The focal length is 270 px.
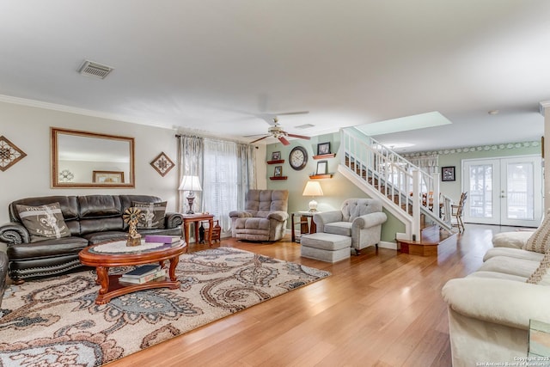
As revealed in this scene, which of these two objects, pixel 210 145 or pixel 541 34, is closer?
pixel 541 34

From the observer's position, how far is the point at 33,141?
389 cm

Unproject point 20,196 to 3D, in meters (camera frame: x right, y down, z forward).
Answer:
(-3.60, 0.18, 3.79)

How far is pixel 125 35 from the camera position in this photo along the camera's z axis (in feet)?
7.25

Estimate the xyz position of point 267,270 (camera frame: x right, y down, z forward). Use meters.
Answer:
(-0.10, 1.14, 3.51)

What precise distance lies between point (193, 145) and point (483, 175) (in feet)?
27.5

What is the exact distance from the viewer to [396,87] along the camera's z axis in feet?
11.1

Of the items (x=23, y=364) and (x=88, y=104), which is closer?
(x=23, y=364)

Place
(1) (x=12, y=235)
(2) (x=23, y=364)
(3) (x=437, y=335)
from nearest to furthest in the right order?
1. (2) (x=23, y=364)
2. (3) (x=437, y=335)
3. (1) (x=12, y=235)

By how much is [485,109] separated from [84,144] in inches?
255

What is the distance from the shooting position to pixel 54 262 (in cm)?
325

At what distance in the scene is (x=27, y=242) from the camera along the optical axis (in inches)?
128

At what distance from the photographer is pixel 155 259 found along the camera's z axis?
2.64 m

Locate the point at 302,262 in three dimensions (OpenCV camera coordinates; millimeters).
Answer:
(399, 1164, 3947)

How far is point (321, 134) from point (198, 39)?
4109 millimetres

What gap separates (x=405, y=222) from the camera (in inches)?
187

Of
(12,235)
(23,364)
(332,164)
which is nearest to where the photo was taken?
(23,364)

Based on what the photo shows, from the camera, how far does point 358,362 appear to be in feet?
5.57

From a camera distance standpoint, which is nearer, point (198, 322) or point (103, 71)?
point (198, 322)

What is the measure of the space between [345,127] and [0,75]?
5.21m

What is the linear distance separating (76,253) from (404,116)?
17.7 feet

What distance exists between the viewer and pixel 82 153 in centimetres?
432

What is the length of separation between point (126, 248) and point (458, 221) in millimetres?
7102
